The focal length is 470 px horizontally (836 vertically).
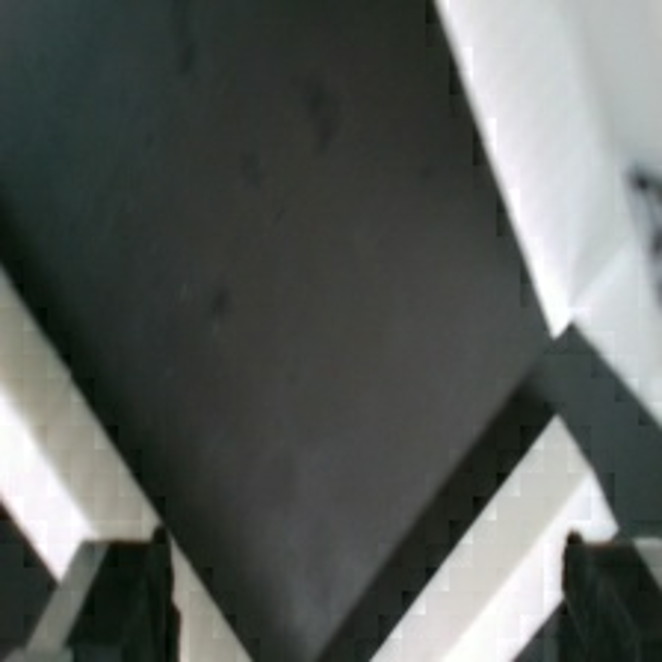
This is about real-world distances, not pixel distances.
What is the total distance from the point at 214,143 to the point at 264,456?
0.080 metres

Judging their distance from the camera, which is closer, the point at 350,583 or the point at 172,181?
the point at 172,181

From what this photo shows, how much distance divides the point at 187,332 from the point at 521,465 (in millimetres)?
153

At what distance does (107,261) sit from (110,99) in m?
0.037

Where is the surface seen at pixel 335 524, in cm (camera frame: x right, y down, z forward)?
(0.0, 5.2, 21.8)

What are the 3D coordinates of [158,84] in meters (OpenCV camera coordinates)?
(-0.069, -0.053, 0.182)

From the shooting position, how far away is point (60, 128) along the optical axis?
0.184 metres

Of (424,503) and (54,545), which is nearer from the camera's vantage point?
(54,545)

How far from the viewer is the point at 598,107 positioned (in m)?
0.187

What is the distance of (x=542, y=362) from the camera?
8.12 inches

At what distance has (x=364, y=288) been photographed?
198 mm

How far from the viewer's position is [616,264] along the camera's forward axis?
19.8cm

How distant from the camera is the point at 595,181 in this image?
192 millimetres

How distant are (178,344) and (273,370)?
4.1 cm

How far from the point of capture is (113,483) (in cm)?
20.0

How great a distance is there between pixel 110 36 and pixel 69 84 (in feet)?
0.065

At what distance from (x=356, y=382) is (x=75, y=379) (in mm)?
121

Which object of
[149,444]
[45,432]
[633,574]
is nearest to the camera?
[633,574]

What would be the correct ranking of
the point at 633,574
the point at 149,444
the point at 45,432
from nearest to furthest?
the point at 633,574 → the point at 45,432 → the point at 149,444

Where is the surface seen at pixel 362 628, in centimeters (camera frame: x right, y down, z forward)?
(1.3, 8.3, 22.8)

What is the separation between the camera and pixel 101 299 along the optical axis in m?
0.196

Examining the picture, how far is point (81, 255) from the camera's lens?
0.633 feet
